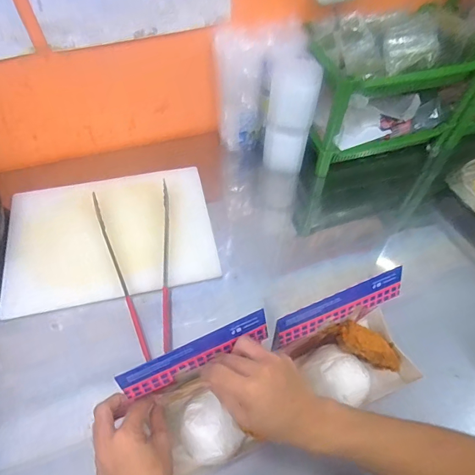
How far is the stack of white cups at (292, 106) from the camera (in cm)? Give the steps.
Endpoints: (301, 55), (281, 173)
Real size ≈ 21.6 cm
Size in pixels = sqrt((301 - 281)^2 + (173 - 55)^2) = 120 px
Focal length ≈ 380 px
Depth = focal length * real size / size in pixels = 380 * 21.6 / 120 = 68.4 cm
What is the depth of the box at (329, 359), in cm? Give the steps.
Endpoints: (271, 348), (399, 292)
Real size ≈ 18.2 cm
Size in pixels = sqrt((399 - 271)^2 + (348 - 292)^2) = 140 px
Depth = focal length * real size / size in pixels = 380 * 18.2 / 140 = 49.4 cm
